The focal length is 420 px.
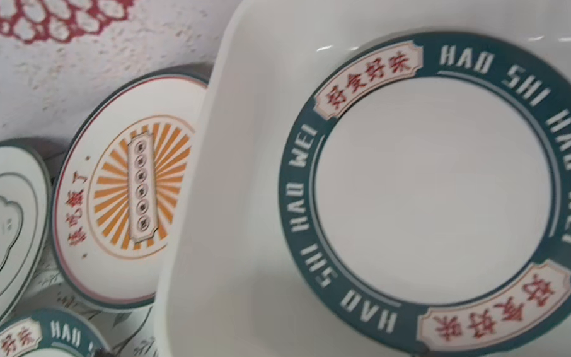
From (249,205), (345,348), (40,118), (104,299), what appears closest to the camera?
(345,348)

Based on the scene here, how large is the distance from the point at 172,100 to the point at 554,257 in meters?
0.28

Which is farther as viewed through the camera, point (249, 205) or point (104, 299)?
point (104, 299)

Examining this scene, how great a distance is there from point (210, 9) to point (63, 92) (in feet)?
0.51

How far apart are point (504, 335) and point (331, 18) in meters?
0.20

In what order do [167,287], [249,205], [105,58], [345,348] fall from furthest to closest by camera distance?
[105,58] → [249,205] → [345,348] → [167,287]

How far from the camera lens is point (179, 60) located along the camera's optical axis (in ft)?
1.15

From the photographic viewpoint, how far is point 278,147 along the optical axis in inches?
11.59

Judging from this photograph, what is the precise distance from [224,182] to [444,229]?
0.429 ft

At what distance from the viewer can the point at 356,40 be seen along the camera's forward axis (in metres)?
0.29

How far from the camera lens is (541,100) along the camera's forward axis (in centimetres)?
24.1

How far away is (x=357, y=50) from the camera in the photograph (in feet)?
0.97

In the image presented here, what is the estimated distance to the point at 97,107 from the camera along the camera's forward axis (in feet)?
1.20

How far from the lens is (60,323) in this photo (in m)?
0.32

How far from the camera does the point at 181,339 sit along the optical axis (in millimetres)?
224

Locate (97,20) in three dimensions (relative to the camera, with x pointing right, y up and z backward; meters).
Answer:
(-0.139, 0.109, -0.297)

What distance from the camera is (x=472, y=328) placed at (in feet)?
0.74

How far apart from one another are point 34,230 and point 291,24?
0.905ft

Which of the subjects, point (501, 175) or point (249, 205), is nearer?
point (501, 175)

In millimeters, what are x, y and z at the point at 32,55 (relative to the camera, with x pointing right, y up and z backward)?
(-198, 90, -316)

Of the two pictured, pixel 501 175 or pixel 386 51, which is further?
pixel 386 51

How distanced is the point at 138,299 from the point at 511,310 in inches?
9.04

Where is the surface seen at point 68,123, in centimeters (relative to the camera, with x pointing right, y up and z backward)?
(-20.8, 5.0, -39.4)
